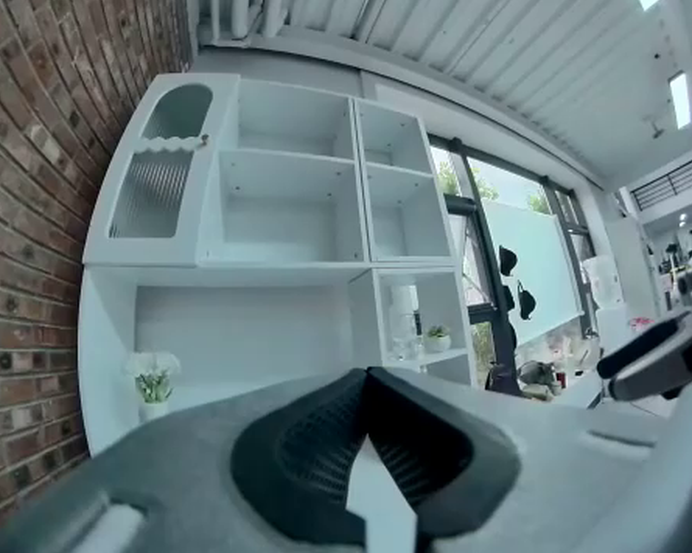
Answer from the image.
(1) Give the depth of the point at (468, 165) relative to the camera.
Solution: 5.6 feet
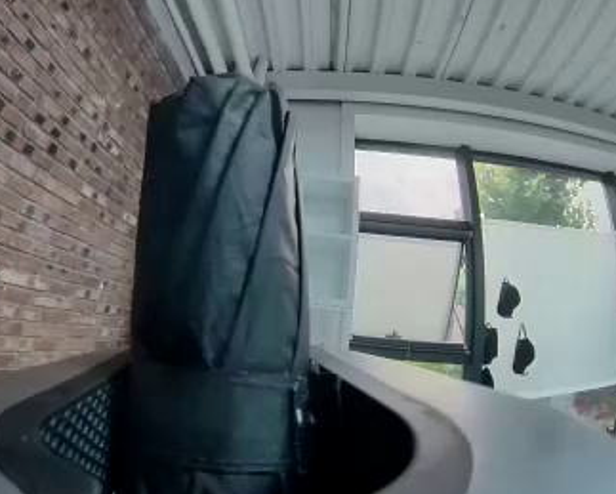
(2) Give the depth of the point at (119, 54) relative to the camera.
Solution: 3.0 feet
